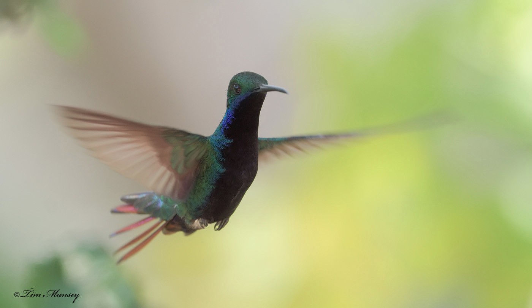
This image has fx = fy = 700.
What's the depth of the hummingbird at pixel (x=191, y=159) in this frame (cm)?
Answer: Approximately 29.1 cm
